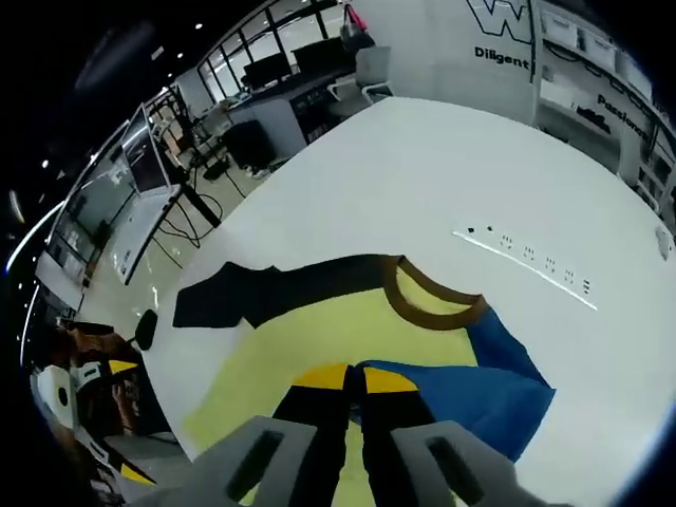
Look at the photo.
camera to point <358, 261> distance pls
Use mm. 311
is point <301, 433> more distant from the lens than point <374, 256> No.
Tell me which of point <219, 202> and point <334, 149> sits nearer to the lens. point <334, 149>
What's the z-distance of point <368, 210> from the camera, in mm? 368
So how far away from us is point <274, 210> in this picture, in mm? 429
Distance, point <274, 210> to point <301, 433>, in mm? 436
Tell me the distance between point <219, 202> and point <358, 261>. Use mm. 2278
